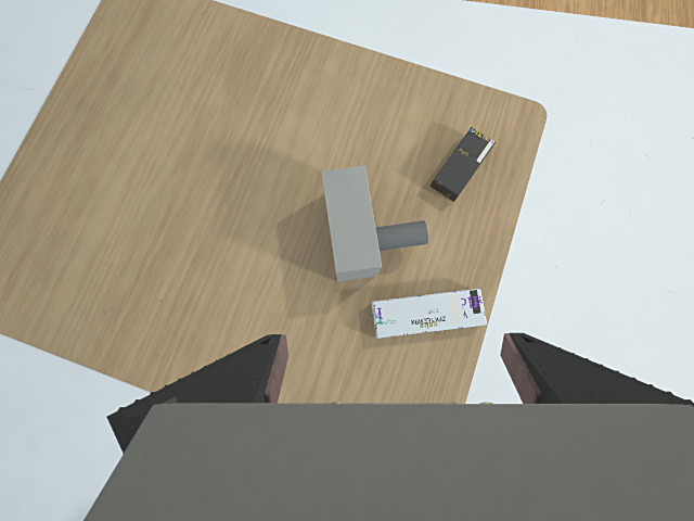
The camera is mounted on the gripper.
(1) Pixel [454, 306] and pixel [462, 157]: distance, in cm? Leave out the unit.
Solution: 11
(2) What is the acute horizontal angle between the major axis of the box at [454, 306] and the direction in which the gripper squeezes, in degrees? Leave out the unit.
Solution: 6
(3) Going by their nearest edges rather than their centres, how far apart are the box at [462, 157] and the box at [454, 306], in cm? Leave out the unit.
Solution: 7
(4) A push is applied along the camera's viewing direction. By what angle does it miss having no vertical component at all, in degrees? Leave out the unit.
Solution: 79
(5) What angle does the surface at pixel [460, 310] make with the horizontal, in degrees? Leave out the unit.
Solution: 0
